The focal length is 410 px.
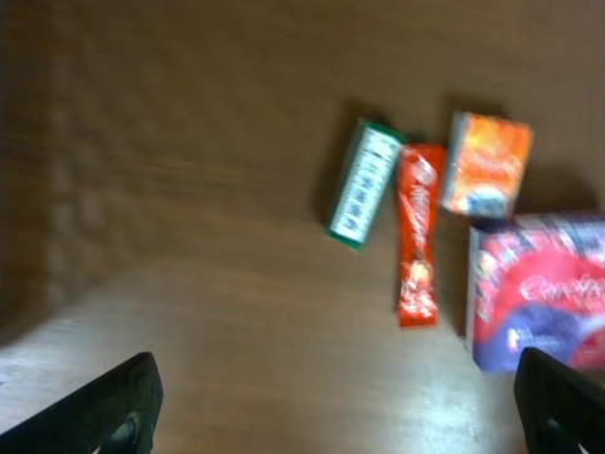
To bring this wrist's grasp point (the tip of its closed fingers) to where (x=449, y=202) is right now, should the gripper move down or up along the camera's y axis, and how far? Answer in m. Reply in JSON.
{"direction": "up", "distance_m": 0.053}

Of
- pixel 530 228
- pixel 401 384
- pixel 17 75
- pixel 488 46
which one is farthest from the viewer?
pixel 401 384

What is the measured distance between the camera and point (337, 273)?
35.3 cm

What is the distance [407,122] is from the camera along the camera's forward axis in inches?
12.76

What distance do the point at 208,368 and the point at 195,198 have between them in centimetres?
15.4

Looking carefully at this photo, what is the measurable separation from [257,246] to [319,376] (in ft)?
0.439

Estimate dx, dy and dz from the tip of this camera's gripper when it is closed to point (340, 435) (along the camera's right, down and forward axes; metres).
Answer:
(0.029, 0.166, 0.293)

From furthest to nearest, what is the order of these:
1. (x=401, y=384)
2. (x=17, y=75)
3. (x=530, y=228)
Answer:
(x=401, y=384) → (x=17, y=75) → (x=530, y=228)

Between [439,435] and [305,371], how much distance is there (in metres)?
0.148

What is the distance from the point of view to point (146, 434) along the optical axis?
0.093 meters

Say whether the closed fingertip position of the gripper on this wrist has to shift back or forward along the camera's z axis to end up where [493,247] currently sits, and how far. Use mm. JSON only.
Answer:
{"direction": "forward", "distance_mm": 193}

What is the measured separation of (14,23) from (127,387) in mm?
347

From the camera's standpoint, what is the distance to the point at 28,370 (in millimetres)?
383

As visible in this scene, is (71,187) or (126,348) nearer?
(71,187)

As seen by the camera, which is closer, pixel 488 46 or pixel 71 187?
pixel 488 46

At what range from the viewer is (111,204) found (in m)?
0.348

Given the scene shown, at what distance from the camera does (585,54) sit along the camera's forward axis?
12.10 inches

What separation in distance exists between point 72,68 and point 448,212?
0.317 m

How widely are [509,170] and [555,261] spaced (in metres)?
0.076

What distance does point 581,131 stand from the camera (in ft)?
1.049

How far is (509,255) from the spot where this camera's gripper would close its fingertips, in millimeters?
241

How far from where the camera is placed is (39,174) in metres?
0.345

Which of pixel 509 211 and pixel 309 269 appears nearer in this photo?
pixel 509 211

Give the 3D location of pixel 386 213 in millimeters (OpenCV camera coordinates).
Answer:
(71, -11, 341)

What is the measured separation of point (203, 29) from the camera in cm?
31.6

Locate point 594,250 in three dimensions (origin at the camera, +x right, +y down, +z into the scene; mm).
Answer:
(217, 17, 283)

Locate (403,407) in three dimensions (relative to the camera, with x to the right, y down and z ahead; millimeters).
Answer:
(97, 172, 380)
